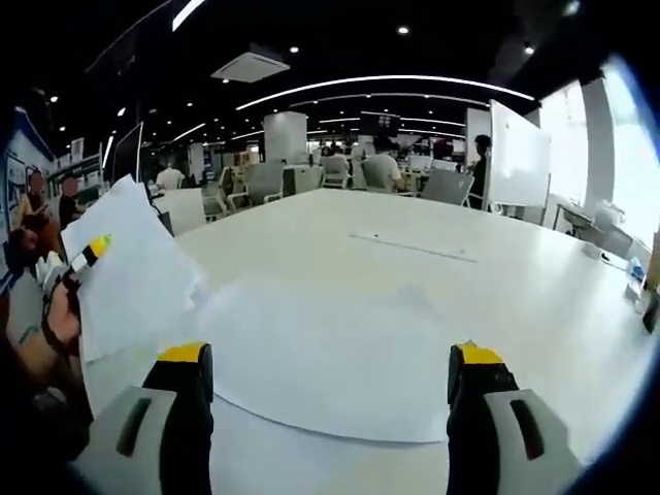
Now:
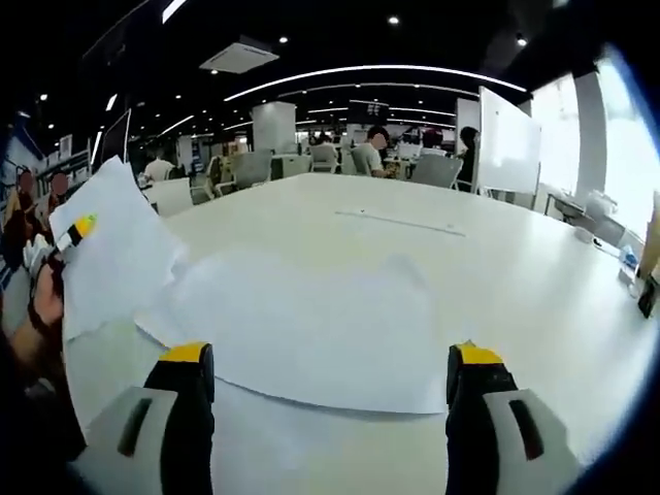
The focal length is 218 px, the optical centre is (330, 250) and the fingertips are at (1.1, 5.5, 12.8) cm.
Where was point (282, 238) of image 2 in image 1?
[296, 266]
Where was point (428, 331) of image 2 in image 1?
[435, 363]
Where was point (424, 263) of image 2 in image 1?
[434, 292]
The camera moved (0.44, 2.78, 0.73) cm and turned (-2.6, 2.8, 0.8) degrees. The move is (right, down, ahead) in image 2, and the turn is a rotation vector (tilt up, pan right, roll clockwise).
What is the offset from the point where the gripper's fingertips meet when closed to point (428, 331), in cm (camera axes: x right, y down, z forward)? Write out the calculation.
Same point in image 1: (435, 363)
Lens distortion: too large to triangulate
Estimated depth ≈ 17.4 cm
Right of the camera ≈ 8.9 cm
Down from the camera ≈ 7.4 cm
From the fingertips = (right, down, depth) - fingertips = (8.9, 7.4, 17.4) - (1.1, 5.5, 12.8) = (7.8, 1.9, 4.6) cm
If I closed now, would that point be between the fingertips? no
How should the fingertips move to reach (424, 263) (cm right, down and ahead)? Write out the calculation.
Same point in image 1: (434, 292)
Lens distortion: too large to triangulate
Estimated depth ≈ 28.3 cm
Right of the camera ≈ 13.1 cm
Down from the camera ≈ 1.8 cm
From the fingertips = (right, down, depth) - fingertips = (13.1, 1.8, 28.3) - (1.1, 5.5, 12.8) = (12.0, -3.7, 15.5) cm
If I closed now, would that point be between the fingertips? no
